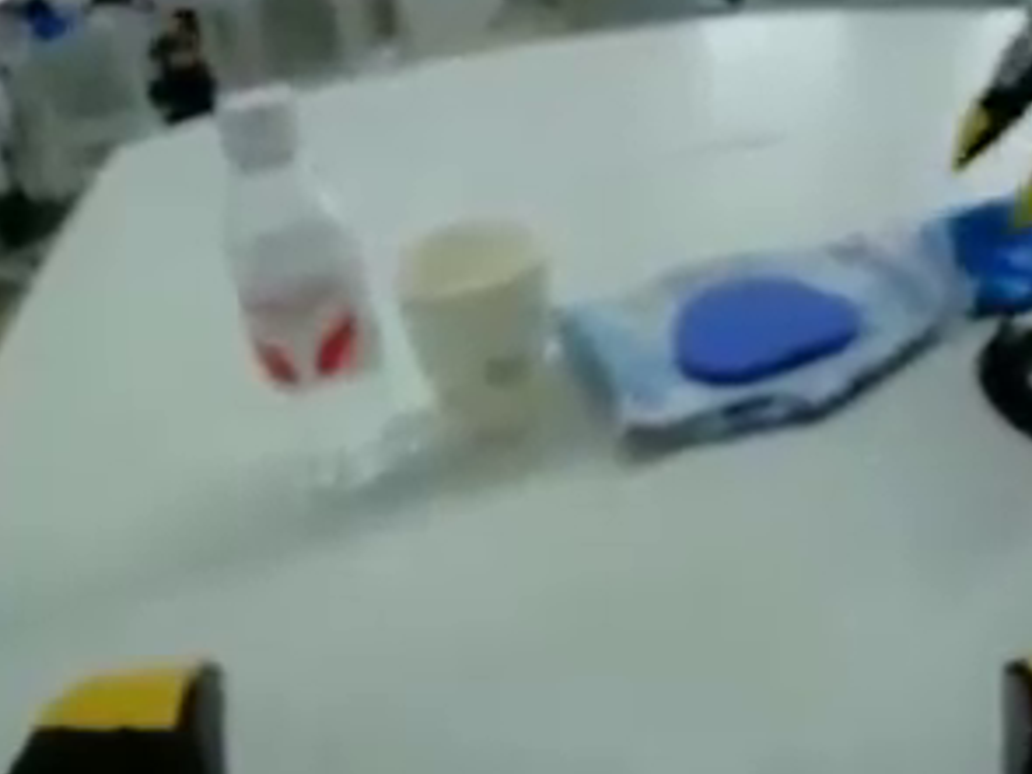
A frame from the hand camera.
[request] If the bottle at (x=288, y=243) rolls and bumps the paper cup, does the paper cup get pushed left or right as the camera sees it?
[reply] Right.
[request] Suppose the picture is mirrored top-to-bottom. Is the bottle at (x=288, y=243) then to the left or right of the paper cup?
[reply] Left.
